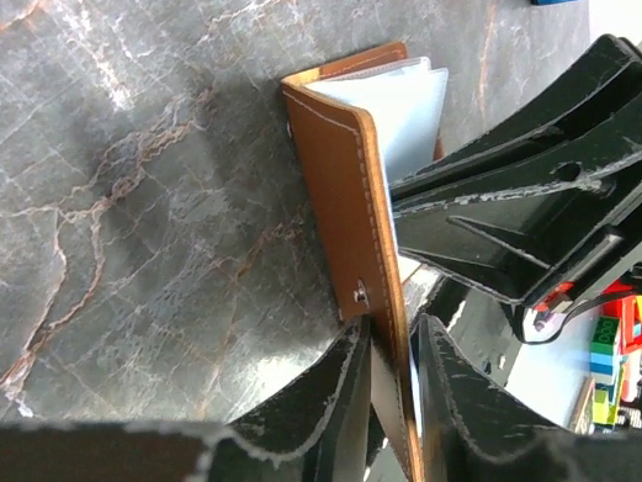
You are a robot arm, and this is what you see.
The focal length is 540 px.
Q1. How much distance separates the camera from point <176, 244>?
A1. 15 centimetres

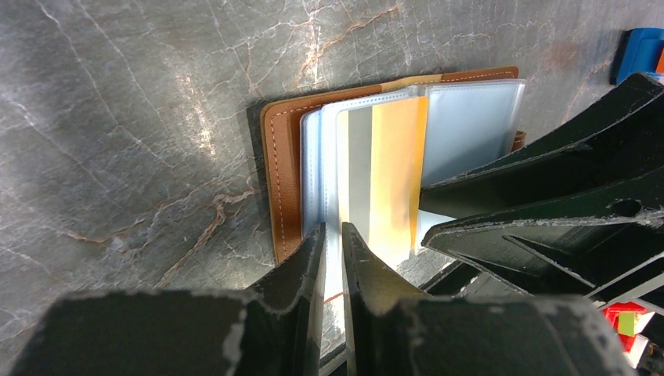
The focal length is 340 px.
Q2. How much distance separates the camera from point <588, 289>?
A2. 16 centimetres

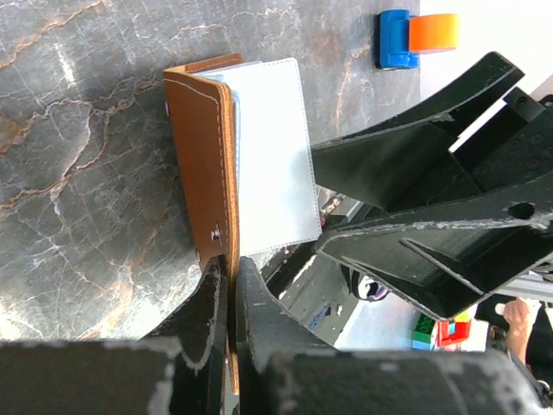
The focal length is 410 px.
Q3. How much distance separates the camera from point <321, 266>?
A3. 38 centimetres

